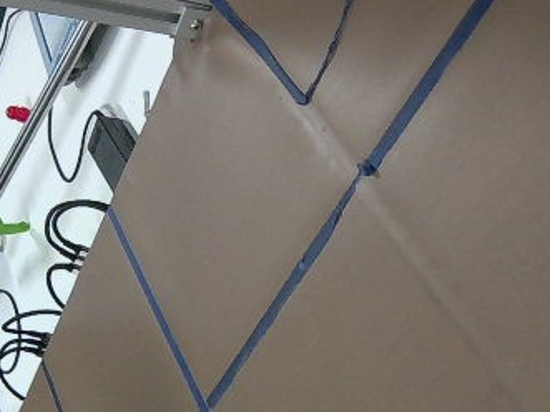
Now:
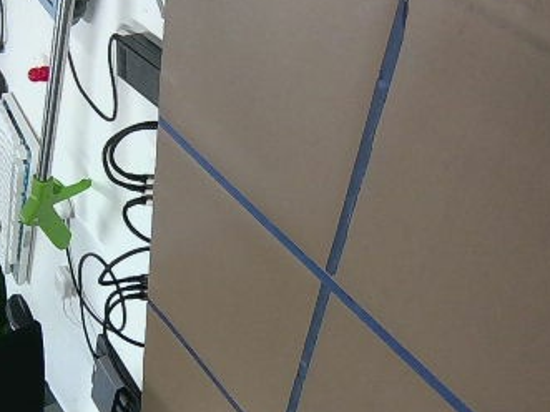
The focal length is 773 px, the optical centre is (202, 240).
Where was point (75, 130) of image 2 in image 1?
[32, 176]
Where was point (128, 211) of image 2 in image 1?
[53, 273]
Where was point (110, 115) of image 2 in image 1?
[68, 177]
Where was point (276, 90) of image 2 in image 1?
[216, 230]
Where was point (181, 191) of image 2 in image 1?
[106, 277]
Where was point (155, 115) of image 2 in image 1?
[108, 199]
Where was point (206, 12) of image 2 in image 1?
[180, 139]
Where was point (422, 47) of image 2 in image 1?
[342, 251]
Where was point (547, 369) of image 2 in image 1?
out of view
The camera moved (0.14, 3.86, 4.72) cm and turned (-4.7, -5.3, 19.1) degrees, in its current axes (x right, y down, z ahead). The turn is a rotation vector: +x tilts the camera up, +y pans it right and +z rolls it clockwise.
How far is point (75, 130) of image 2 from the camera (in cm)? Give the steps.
Same point in image 1: (32, 176)
Lens distortion: small
With the camera's turn undone = (32, 176) rotated by (4.7, 5.3, -19.1) degrees = (82, 161)
Disparity in y = 161 − 130 = 31 px
Pixels from centre = 161 − 240 = -79 px
Depth = (focal length × move down − pixels from centre × move ahead) / disparity = (773 × 3.86 − (-79) × 4.72) / 31 = (2983.78 − (-372.88)) / 31 = 3356.66 / 31 = 108.3 cm
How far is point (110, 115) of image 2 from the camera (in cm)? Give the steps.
Same point in image 1: (68, 177)
Lens distortion: small
With the camera's turn undone = (68, 177) rotated by (4.7, 5.3, -19.1) degrees = (115, 150)
Disparity in y = 150 − 115 = 35 px
Pixels from centre = 150 − 240 = -90 px
Depth = (focal length × move down − pixels from centre × move ahead) / disparity = (773 × 3.86 − (-90) × 4.72) / 35 = (2983.78 − (-424.8)) / 35 = 3408.58 / 35 = 97.4 cm
